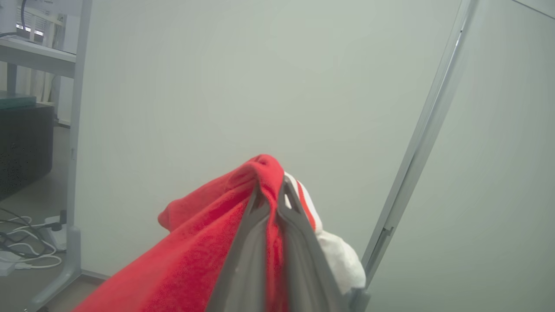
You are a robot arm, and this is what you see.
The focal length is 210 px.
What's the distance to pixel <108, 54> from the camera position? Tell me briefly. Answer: From the viewpoint of this photo, pixel <108, 54> is 20.2 inches away.
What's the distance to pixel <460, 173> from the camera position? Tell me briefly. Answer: From the viewpoint of this photo, pixel <460, 173> is 25.3 inches away.
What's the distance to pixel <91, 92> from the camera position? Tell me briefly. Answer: From the viewpoint of this photo, pixel <91, 92> is 20.9 inches away.
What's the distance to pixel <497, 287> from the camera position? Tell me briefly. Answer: From the viewpoint of this photo, pixel <497, 287> is 27.9 inches away.
